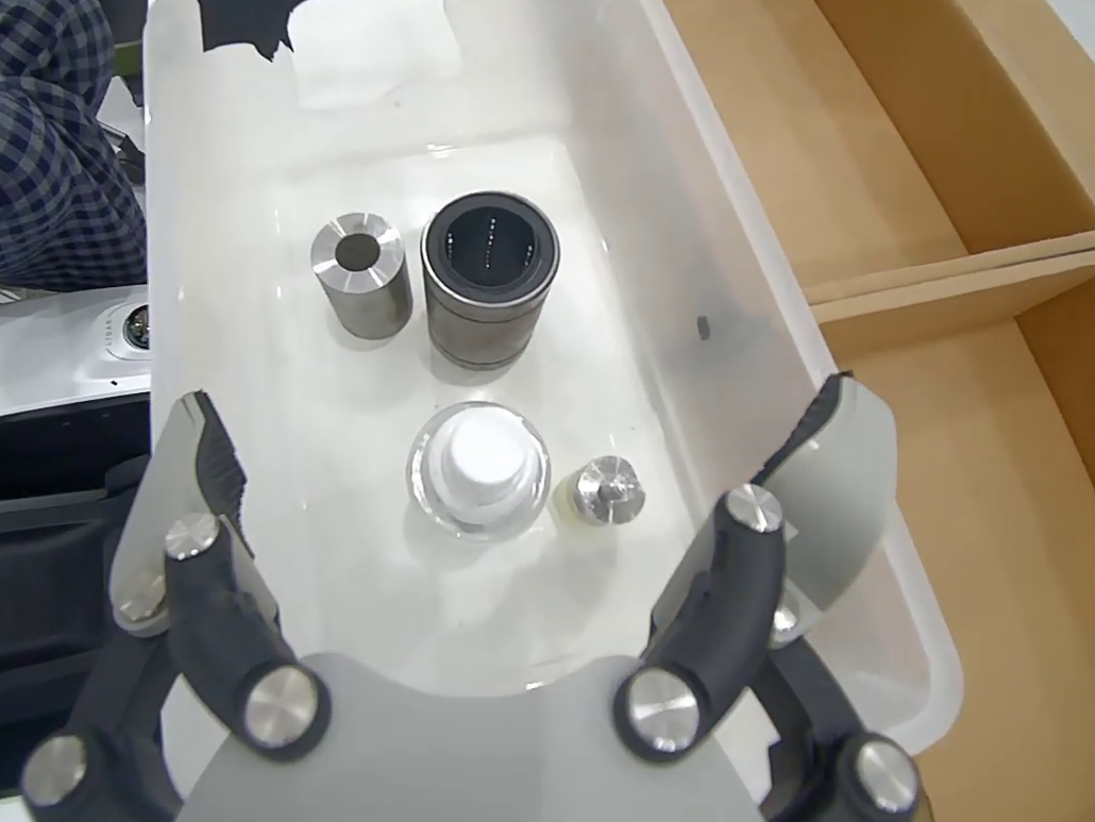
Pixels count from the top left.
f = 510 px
the small silver metal cylinder at <358, 252> size along longest axis (cm) = 5.9
estimated width of the small silver metal cylinder at <358, 252> (cm) = 3.3
